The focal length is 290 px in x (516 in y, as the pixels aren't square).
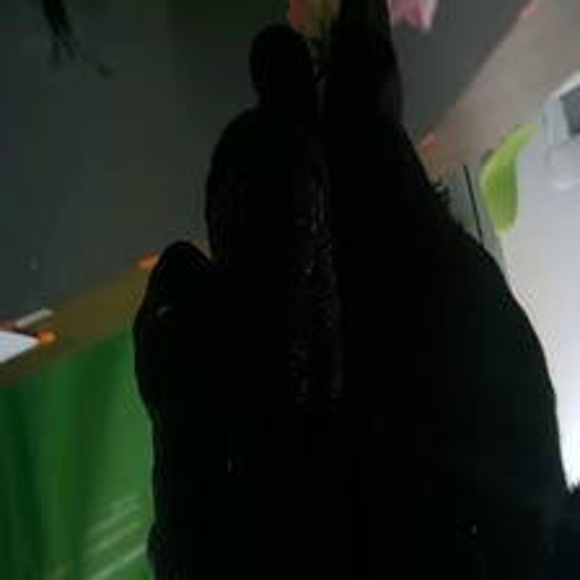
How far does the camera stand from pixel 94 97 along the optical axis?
128 mm

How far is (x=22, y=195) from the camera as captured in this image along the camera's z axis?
0.149m

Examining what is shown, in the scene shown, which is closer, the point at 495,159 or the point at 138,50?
the point at 138,50

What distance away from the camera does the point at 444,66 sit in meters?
0.227

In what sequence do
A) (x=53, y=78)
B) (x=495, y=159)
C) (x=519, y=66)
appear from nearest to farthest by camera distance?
(x=53, y=78) < (x=519, y=66) < (x=495, y=159)

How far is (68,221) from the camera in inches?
6.98

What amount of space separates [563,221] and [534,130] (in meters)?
0.443

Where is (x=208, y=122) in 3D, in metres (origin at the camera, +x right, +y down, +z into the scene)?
(-0.049, -0.054, 0.169)

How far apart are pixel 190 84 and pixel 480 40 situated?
21.5 cm

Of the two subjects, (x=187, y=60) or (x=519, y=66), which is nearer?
(x=187, y=60)

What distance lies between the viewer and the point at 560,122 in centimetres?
201.9

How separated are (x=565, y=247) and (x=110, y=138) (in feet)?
9.912

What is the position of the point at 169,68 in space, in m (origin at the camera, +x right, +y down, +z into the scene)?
(-0.057, -0.057, 0.134)

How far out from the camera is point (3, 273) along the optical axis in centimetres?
18.6

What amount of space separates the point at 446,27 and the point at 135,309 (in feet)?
1.116

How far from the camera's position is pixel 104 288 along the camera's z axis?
266mm

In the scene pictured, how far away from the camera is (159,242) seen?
247 mm

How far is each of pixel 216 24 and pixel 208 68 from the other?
0.017 meters

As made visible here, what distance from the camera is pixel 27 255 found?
0.605 ft

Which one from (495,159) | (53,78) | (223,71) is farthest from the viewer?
(495,159)

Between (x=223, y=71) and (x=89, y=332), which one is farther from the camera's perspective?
(x=89, y=332)

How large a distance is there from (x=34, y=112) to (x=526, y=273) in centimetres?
309.4

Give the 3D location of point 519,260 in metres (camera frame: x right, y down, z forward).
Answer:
(1.915, -0.133, 2.456)
